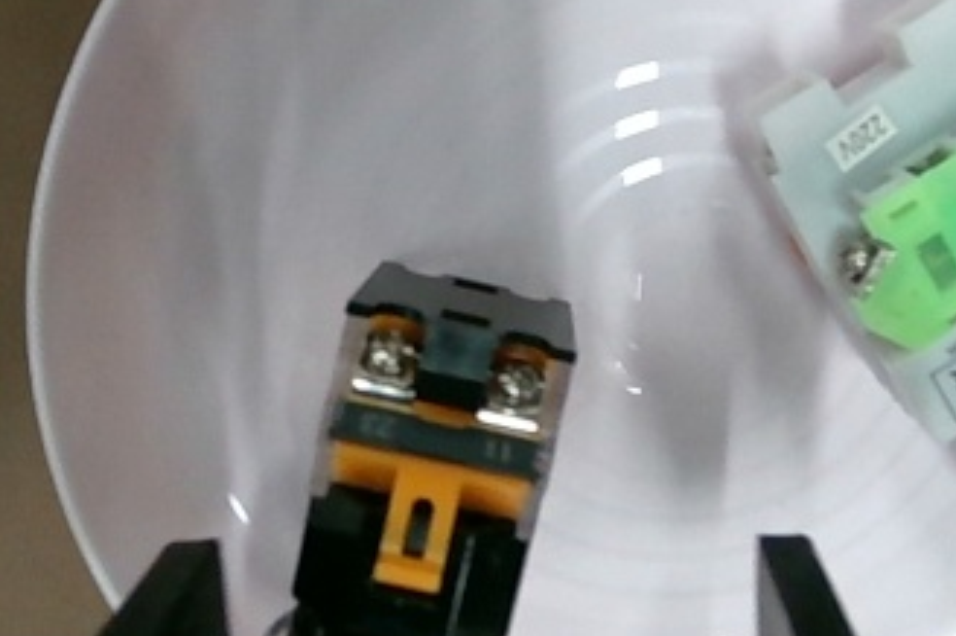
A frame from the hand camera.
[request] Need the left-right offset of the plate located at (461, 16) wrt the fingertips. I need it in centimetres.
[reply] 0.3cm to the left.
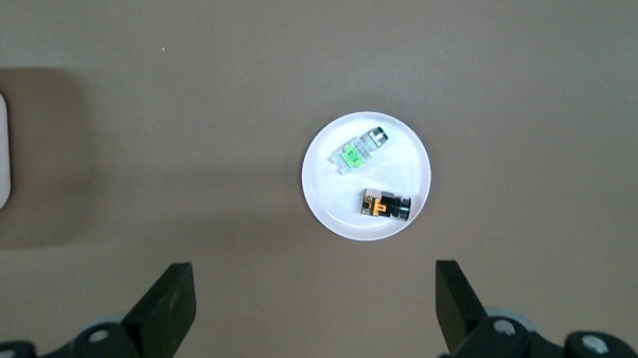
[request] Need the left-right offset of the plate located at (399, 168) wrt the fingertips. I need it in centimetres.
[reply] 9.8cm to the right.
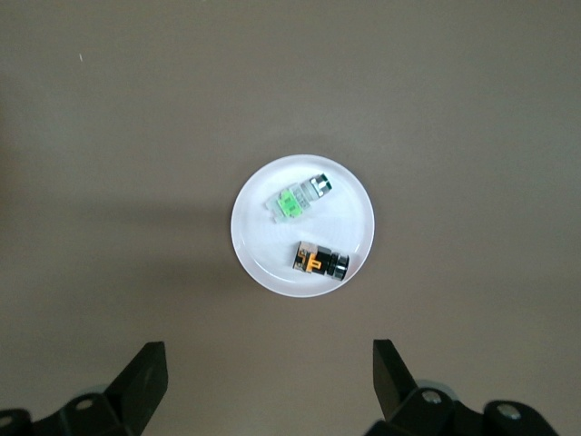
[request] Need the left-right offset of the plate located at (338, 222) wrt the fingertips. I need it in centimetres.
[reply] 7.4cm to the right.
